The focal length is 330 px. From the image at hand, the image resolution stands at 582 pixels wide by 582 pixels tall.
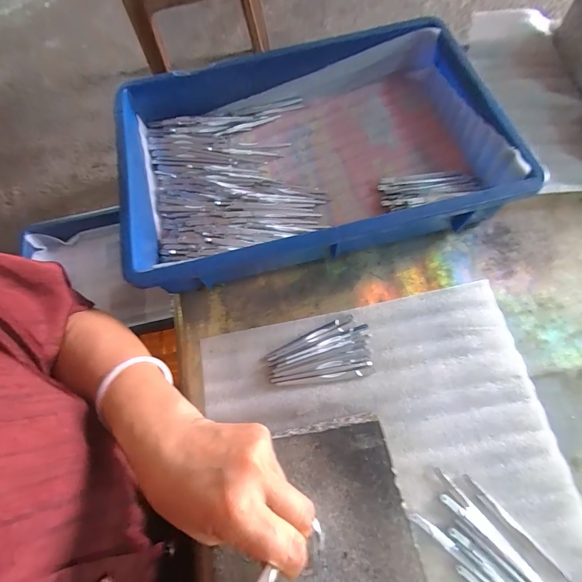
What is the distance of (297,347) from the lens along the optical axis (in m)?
0.354

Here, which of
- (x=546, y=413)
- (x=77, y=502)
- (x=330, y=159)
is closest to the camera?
(x=77, y=502)

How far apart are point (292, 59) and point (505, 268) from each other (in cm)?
36.9

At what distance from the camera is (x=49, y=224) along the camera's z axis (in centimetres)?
71.9

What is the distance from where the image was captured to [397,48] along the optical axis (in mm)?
456

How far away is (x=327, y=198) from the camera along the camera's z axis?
42.2 centimetres

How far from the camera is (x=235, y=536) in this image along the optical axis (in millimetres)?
173

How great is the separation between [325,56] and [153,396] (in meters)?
0.457

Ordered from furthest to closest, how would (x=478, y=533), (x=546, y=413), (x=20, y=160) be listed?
(x=20, y=160)
(x=546, y=413)
(x=478, y=533)

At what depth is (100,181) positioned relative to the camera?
1.220m

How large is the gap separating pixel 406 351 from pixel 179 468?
0.247 m

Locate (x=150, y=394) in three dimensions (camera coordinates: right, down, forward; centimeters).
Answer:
(-10.7, 7.9, 25.0)

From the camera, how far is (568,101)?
481mm

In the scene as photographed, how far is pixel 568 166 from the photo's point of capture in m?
0.420

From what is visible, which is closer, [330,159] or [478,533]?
[478,533]

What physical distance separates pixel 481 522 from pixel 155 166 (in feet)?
1.735

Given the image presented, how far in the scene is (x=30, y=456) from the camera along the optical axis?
0.202 meters

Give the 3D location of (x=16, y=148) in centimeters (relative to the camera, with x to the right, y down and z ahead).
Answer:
(-115.5, -59.7, 138.0)

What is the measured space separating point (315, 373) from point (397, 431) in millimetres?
94

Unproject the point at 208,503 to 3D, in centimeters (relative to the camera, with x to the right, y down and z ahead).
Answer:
(-4.5, 11.7, 18.0)

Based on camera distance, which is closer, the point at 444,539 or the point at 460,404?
the point at 444,539

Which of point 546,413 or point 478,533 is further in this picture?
point 546,413

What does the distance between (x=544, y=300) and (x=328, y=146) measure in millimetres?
316
